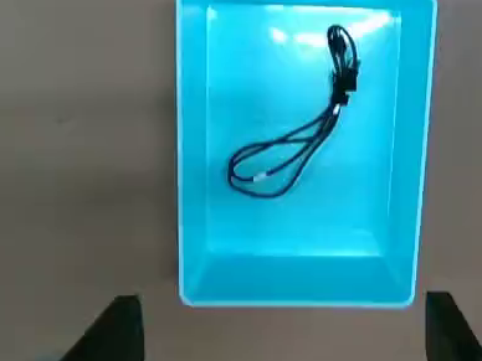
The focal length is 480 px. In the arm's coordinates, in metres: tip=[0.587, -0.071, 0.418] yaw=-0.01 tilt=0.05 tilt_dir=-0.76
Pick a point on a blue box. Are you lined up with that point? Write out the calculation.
Blue box: at (301, 278)
Spot straight below the gripper: (294, 122)
Gap right in the image ≈ 0.005 m
Gap up in the image ≈ -0.172 m
Image right, in the arm's axes = (cos(yaw), sin(yaw)) = (cos(-0.01), sin(-0.01)) = (1.000, -0.010)
Image up, in the arm's axes = (-sin(yaw), cos(yaw)) = (0.010, 1.000)
Move = gap right × image right + gap up × image up = 0.005 × (1.000, -0.010) + (-0.172) × (0.010, 1.000) = (0.003, -0.172) m
Target = tip + move = (0.587, -0.071) + (0.003, -0.172) = (0.590, -0.243) m
Distance to move = √(0.003² + (-0.172)²) = 0.172 m
Lined up (within 0.02 m)? 0.172 ≥ 0.02, so no
